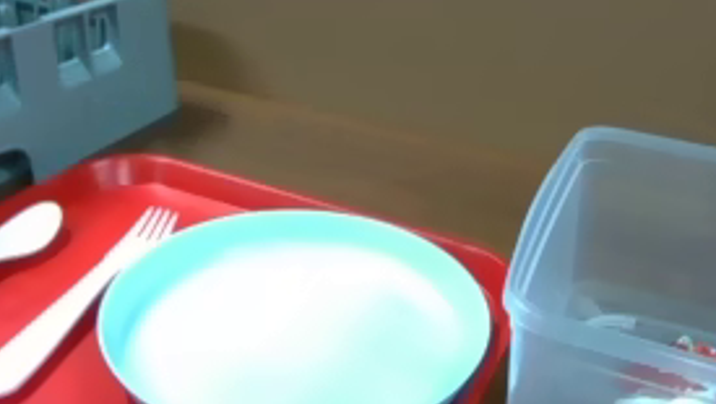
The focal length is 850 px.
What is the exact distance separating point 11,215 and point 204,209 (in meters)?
0.11

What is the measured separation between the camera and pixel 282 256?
476 millimetres

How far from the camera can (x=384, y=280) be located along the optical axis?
459 mm

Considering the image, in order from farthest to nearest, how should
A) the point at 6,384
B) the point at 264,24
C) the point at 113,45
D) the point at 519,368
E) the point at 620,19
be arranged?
1. the point at 264,24
2. the point at 113,45
3. the point at 620,19
4. the point at 6,384
5. the point at 519,368

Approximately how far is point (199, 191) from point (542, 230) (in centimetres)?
27.9

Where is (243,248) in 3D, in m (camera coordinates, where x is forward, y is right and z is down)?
(0.476, -0.062, 0.025)

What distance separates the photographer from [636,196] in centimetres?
41.2

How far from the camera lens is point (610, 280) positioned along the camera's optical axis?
43.9 centimetres

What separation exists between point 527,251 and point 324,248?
0.19 meters

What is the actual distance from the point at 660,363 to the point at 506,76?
0.37m

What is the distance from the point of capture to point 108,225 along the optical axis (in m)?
0.51

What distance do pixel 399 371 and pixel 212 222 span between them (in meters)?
0.14

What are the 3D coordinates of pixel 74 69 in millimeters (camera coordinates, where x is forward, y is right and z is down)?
(567, -186, -88)

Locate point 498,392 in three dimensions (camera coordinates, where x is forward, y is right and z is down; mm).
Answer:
(394, 66, 88)

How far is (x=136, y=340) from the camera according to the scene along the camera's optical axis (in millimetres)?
405

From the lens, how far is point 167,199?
0.54 m

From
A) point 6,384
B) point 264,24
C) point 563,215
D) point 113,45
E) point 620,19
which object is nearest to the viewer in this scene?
point 563,215

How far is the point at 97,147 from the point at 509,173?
0.29m

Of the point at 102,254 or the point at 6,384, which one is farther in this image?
the point at 102,254

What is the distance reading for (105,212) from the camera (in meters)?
0.52

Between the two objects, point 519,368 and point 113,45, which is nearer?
point 519,368

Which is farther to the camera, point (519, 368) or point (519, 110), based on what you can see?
point (519, 110)

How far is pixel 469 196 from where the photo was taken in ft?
1.85
